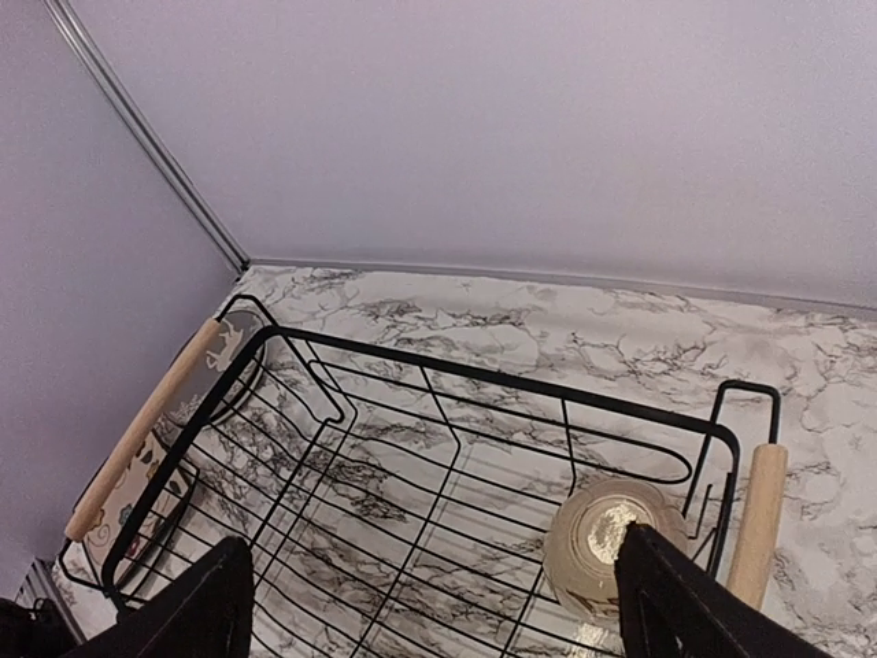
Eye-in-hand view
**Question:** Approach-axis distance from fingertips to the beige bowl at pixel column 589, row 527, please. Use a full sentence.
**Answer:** In the gripper's forward direction, the gap from the tips to the beige bowl at pixel column 589, row 527 measures 13.6 centimeters.

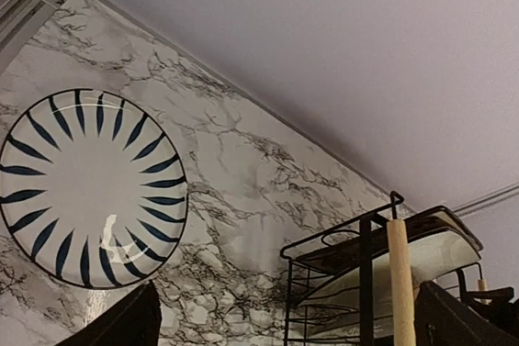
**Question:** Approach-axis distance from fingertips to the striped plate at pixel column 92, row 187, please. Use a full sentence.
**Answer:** In the gripper's forward direction, the gap from the tips to the striped plate at pixel column 92, row 187 measures 16.2 centimeters.

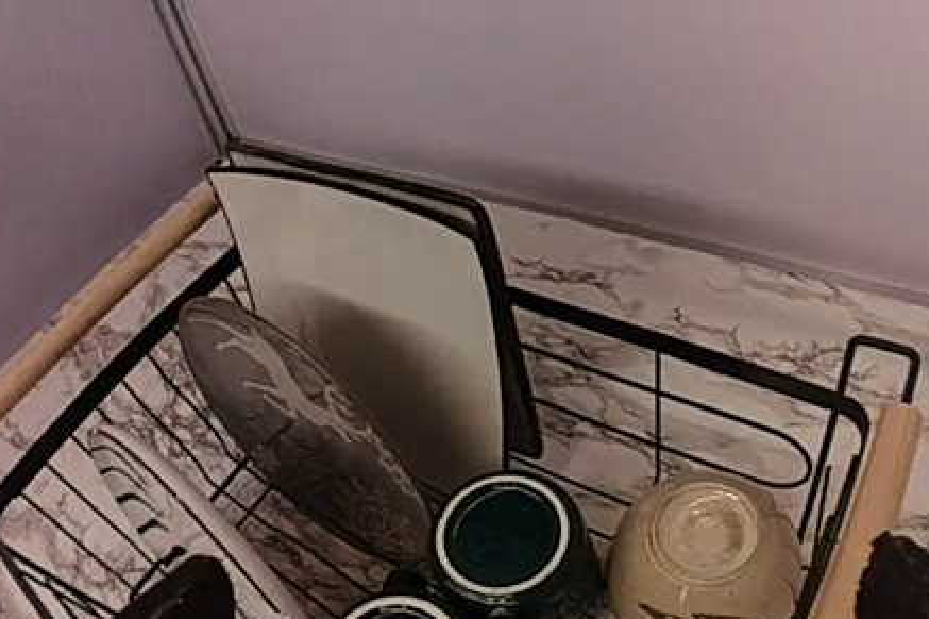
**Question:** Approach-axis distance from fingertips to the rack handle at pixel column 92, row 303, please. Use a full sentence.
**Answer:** In the gripper's forward direction, the gap from the tips to the rack handle at pixel column 92, row 303 measures 28.8 centimeters.

